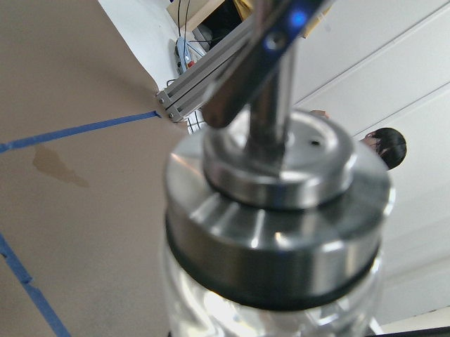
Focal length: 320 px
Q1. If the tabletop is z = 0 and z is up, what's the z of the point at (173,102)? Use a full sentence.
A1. Relative to the tabletop, the height of the point at (173,102) is 3.0 centimetres.

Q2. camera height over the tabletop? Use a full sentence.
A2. The lens's height over the tabletop is 30.7 centimetres.

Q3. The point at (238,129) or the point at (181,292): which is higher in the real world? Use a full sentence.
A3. The one that's higher is the point at (238,129).

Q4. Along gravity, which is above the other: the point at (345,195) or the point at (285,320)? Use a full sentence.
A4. The one that's higher is the point at (345,195).

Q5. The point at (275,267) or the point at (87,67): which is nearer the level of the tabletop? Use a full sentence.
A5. The one that's lower is the point at (87,67).

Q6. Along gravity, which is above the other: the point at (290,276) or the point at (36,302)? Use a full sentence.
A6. The one that's higher is the point at (290,276).

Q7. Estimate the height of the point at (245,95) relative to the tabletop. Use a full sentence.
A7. Relative to the tabletop, the height of the point at (245,95) is 27.5 centimetres.

